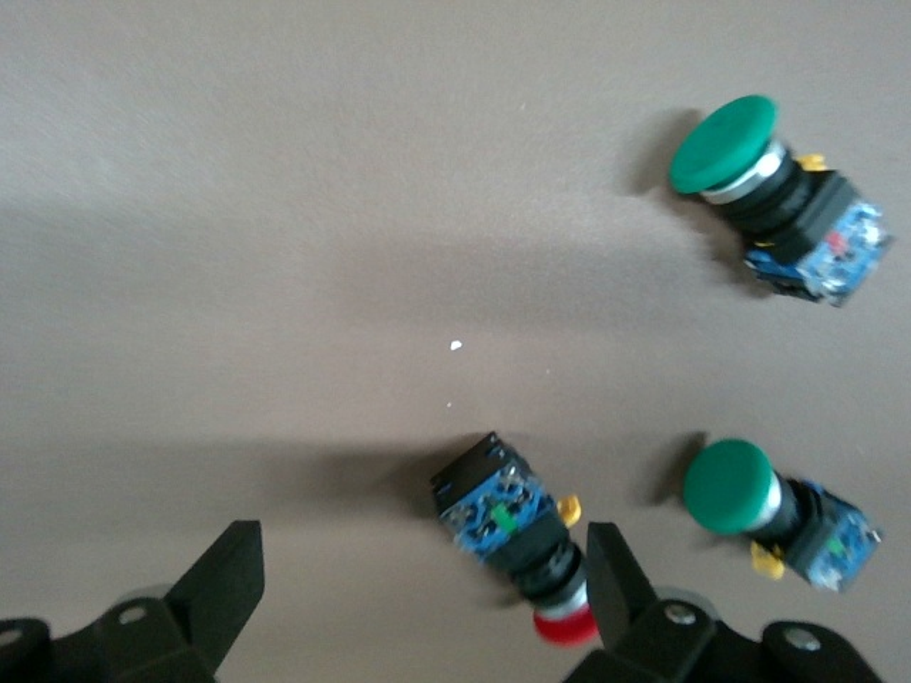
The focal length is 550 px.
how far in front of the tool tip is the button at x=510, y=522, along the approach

0.03 m

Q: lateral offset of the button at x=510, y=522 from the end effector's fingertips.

Right: 0.03 m

